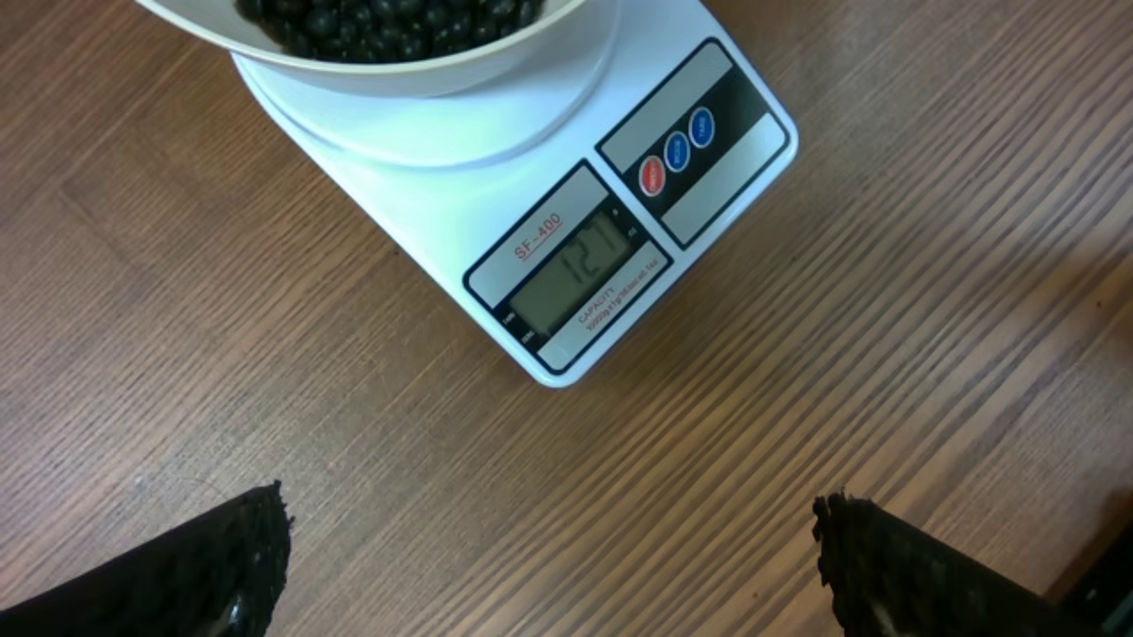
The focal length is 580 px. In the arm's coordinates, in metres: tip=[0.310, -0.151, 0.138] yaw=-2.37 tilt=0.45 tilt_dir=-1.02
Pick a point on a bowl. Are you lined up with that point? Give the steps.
Bowl: at (459, 66)
Where the gripper would land: (528, 393)
Gap right in the picture ≈ -0.021 m
Gap up in the picture ≈ 0.094 m
Picture right, in the arm's axes = (cos(yaw), sin(yaw)) = (cos(-2.37), sin(-2.37)) = (-0.717, -0.697)
Picture up, in the arm's axes = (-sin(yaw), cos(yaw)) = (0.697, -0.717)
Move = gap right × picture right + gap up × picture up = -0.021 × (-0.717, -0.697) + 0.094 × (0.697, -0.717) = (0.081, -0.053) m
Target = tip + move = (0.310, -0.151) + (0.081, -0.053) = (0.391, -0.204) m
Distance to move = √(0.081² + (-0.053)²) = 0.097 m
Lined up (within 0.02 m)? 0.097 ≥ 0.02, so no
